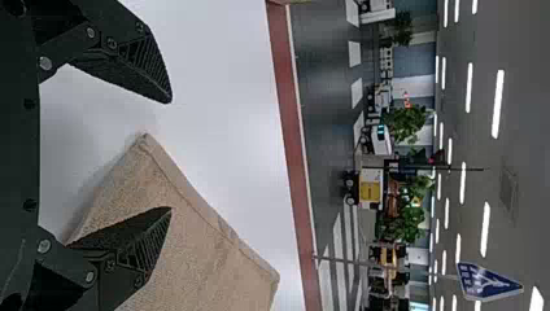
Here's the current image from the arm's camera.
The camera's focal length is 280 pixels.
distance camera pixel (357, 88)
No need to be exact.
Looks like 709 centimetres.
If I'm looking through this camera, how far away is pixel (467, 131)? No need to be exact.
It's roughly 744 centimetres from the lens.
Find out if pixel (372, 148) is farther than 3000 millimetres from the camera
yes
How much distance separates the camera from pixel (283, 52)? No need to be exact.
It's about 272 centimetres away.
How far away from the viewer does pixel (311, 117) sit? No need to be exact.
About 359 centimetres from the camera.
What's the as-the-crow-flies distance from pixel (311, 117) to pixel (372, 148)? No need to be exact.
I'd say 413 centimetres.
